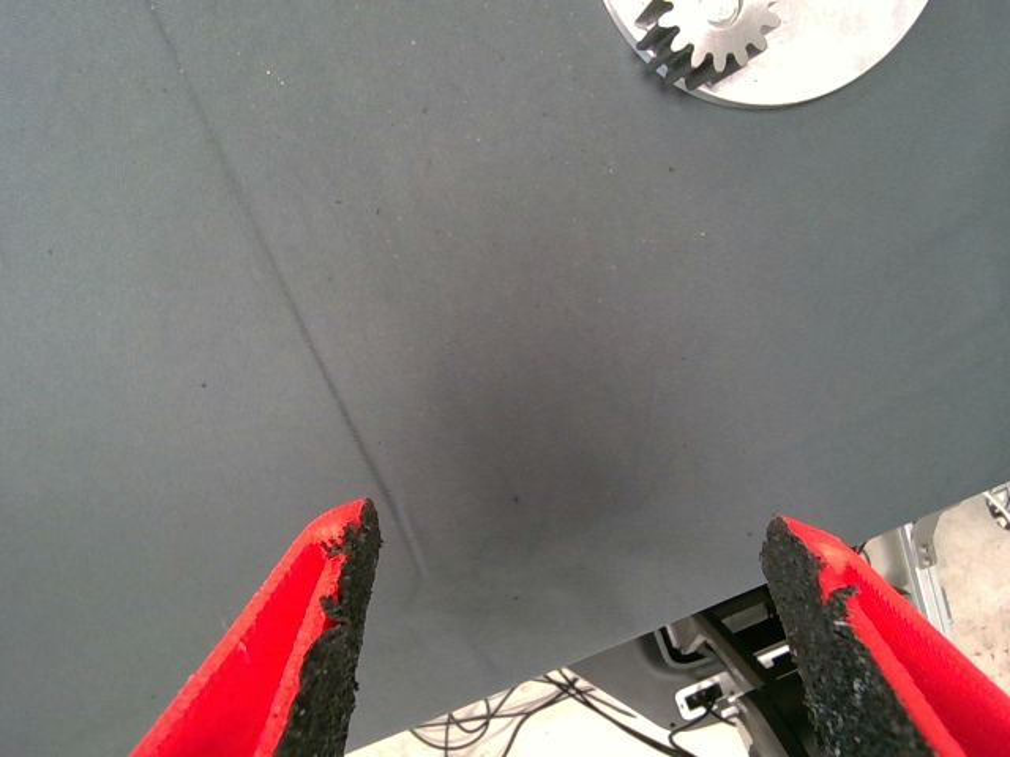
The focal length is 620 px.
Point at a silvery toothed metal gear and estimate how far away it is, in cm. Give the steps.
Position in the image: (699, 40)
Opposite edges: (638, 44), (766, 44)
Apparent span = 766 - 638 = 128 px
Actual span ≈ 4.8 cm
Distance from the camera = focal length × actual span / apparent span = 620 × 4.8 / 128 = 23.2 cm
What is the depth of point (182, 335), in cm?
22.9
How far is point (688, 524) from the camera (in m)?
0.271
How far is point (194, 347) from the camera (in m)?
0.231
